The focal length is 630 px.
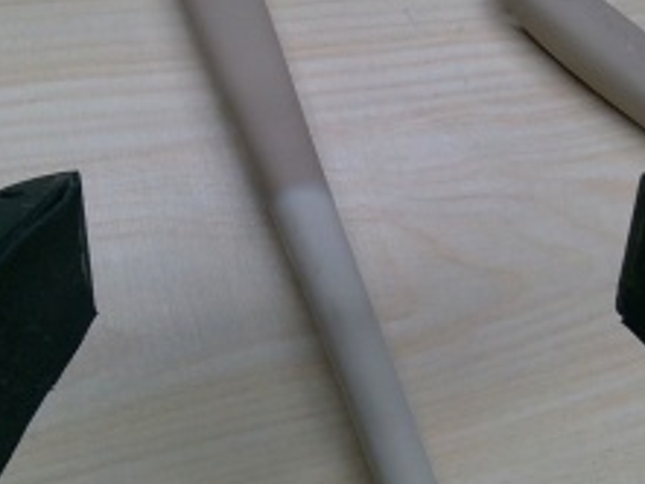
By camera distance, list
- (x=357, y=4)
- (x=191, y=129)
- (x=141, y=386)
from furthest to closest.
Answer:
(x=357, y=4) > (x=191, y=129) > (x=141, y=386)

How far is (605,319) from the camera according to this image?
17.3 centimetres

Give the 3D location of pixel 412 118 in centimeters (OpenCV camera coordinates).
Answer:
(2.7, -3.7, 18.8)

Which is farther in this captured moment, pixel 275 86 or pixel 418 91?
pixel 418 91

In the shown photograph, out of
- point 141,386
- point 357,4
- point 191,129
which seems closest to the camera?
point 141,386

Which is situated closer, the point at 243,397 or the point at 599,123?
the point at 243,397

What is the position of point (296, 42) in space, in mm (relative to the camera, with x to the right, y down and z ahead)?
(-8, -62, 192)

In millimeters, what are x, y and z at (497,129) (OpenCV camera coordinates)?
(53, -34, 190)

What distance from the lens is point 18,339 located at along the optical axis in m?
0.078

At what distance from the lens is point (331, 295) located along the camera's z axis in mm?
153

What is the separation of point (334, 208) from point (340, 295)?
0.075ft

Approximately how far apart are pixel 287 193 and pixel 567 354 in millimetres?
85

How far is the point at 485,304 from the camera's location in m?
0.171

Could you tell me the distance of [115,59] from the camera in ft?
0.602

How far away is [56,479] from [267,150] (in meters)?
0.093

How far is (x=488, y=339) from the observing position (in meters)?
0.168

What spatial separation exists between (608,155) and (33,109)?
0.170 m

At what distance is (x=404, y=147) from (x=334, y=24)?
4.7 centimetres

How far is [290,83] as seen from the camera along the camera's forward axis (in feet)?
0.565

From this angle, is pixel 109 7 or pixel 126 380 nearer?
pixel 126 380

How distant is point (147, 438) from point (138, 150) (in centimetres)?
7.7

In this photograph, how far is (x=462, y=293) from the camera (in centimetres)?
17.2

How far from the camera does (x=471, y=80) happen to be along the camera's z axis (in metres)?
0.195
